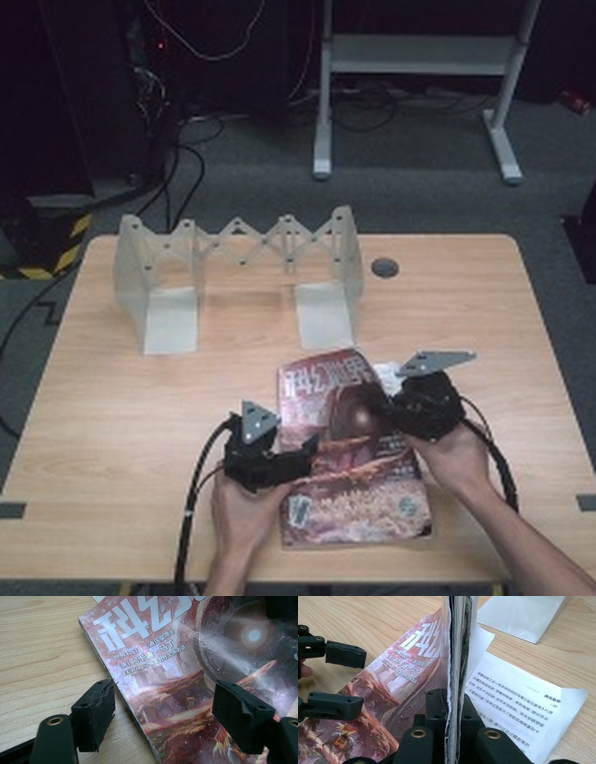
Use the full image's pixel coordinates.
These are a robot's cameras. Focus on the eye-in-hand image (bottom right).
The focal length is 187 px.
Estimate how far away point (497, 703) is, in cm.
17.1
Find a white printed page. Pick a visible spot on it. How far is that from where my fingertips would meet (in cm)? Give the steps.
Where the fingertips would meet: pixel (444, 709), depth ~ 11.2 cm
White printed page: pixel (514, 699), depth ~ 17.0 cm
Ahead = object depth - fingertip depth = 17.0 - 11.2 = 5.8 cm
Right of the fingertips ~ 6.9 cm
Down from the fingertips ~ -0.6 cm
Straight-line distance = sqrt(ahead**2 + right**2 + down**2) = sqrt(5.8**2 + 6.9**2 + (-0.6)**2) = 9.0 cm
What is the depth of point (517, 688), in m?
0.17
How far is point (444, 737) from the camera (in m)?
0.08
